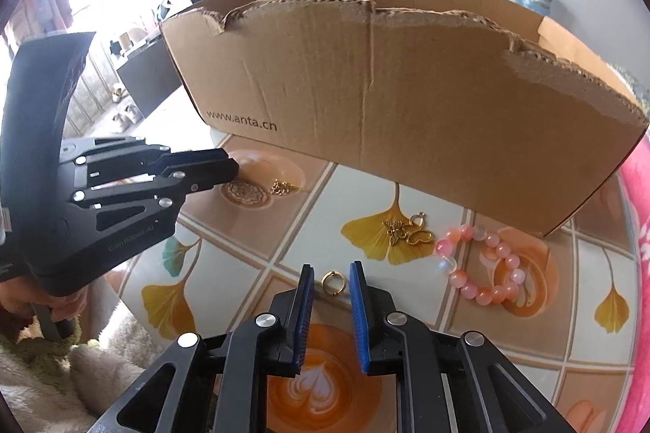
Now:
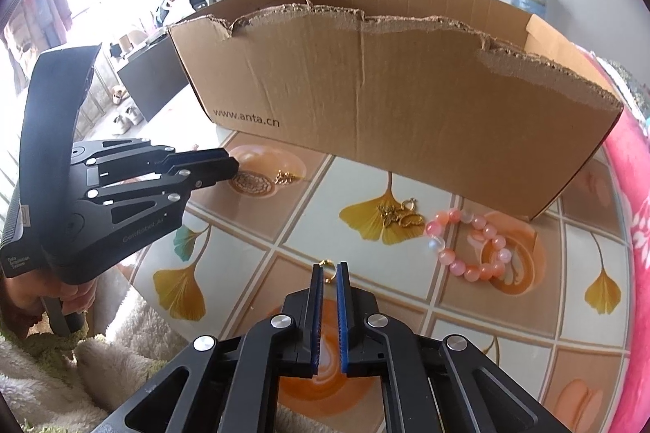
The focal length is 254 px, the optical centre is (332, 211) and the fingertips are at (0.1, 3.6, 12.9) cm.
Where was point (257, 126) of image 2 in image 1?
[252, 130]
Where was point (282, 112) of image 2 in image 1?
[279, 114]
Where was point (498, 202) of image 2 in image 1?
[512, 217]
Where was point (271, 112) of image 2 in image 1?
[268, 114]
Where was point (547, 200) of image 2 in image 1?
[565, 216]
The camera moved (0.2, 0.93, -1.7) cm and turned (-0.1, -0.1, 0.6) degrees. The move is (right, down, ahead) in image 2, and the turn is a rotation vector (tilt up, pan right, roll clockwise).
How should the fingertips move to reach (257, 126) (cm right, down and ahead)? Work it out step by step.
In image 1: (252, 130)
Lens distortion: small
With the camera's turn undone = (252, 130) rotated by (0.1, 0.1, -0.6) degrees = (252, 130)
Shift in x = 252 - 257 = -5 px, too small to triangulate
Depth by eye ≈ 19.7 cm
Right of the camera ≈ -6.3 cm
Down from the camera ≈ -7.0 cm
From the fingertips = (right, down, depth) - fingertips = (-6.3, -7.0, 19.7) - (0.1, 3.6, 12.9) = (-6.4, -10.6, 6.8) cm
Would the fingertips close on that exact spot? no
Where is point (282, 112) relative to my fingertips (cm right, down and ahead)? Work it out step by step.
In image 1: (279, 114)
Lens distortion: small
With the camera's turn undone = (279, 114) rotated by (0.1, 0.1, -0.6) degrees = (278, 114)
Shift in x = 278 - 282 = -4 px, too small to triangulate
Depth by eye ≈ 16.9 cm
Right of the camera ≈ -3.6 cm
Down from the camera ≈ -7.1 cm
From the fingertips = (right, down, depth) - fingertips = (-3.6, -7.1, 16.9) - (0.1, 3.6, 12.9) = (-3.7, -10.7, 4.0) cm
Would the fingertips close on that exact spot? no
